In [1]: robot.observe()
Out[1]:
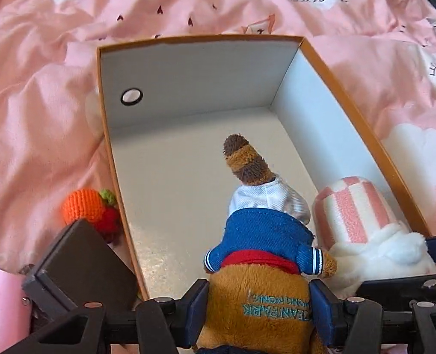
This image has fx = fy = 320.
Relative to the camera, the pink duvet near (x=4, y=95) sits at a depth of 30 cm.
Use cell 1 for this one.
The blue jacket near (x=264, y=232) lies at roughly 15 cm from the camera.
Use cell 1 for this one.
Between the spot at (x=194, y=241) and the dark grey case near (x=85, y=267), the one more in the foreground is the dark grey case near (x=85, y=267).
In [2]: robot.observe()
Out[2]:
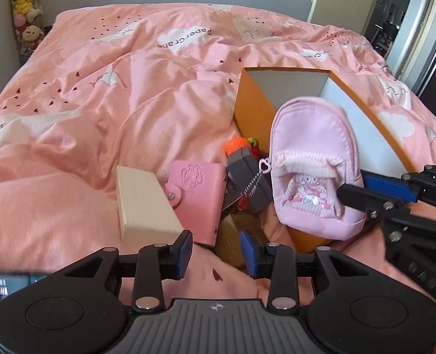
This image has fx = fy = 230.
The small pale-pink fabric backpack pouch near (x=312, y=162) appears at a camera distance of 16 cm.
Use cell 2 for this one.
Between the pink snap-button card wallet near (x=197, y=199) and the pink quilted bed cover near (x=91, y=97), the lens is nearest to the pink snap-button card wallet.
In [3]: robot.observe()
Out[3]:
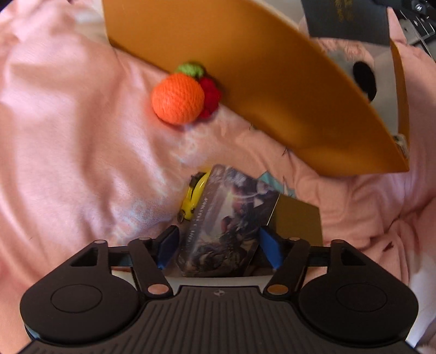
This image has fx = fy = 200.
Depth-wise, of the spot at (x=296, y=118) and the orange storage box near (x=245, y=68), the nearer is the orange storage box near (x=245, y=68).
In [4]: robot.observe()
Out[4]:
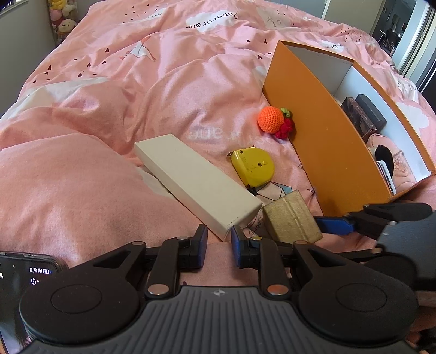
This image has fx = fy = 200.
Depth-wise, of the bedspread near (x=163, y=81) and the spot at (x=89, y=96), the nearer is the spot at (x=89, y=96).
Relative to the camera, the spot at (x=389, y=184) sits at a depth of 15 cm.
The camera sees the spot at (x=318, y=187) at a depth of 26 cm.
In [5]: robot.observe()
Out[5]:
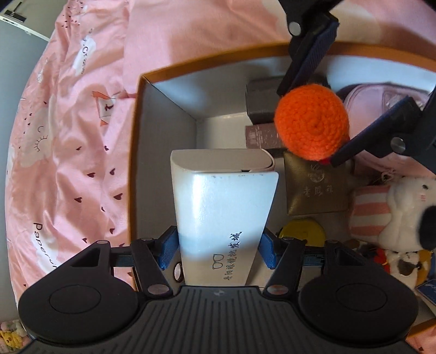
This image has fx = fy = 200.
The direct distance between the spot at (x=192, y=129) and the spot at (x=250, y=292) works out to 20 cm.
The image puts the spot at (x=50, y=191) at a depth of 31 cm.
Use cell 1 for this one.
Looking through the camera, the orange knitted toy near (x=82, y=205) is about 25 cm away.
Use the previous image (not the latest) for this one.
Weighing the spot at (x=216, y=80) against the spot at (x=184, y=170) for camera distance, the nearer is the spot at (x=184, y=170).
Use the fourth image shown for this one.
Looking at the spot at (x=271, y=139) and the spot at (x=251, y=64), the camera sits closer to the spot at (x=271, y=139).
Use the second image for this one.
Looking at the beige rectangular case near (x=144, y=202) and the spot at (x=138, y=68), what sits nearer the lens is the beige rectangular case near (x=144, y=202).
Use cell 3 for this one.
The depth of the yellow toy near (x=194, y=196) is 14 cm.
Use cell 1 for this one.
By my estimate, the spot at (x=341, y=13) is 59 cm from the camera.
